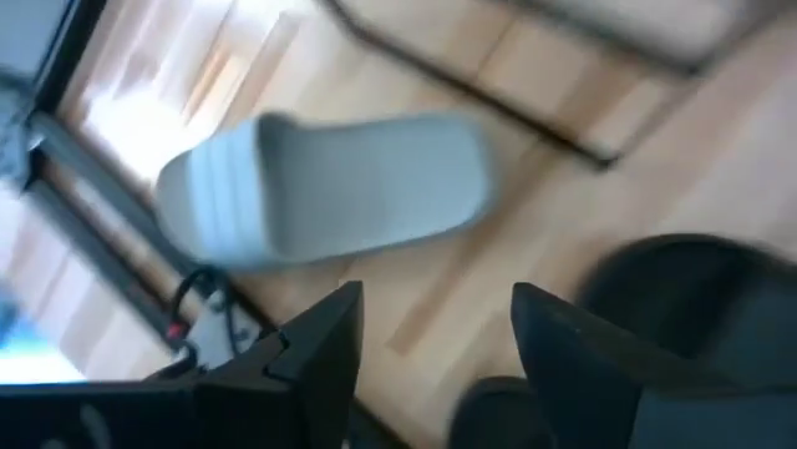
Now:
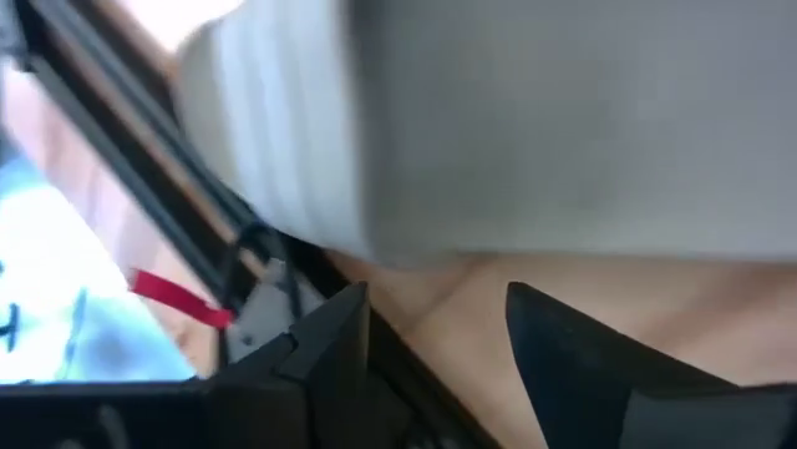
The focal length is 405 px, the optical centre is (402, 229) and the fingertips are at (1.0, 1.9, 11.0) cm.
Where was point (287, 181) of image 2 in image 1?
[227, 224]
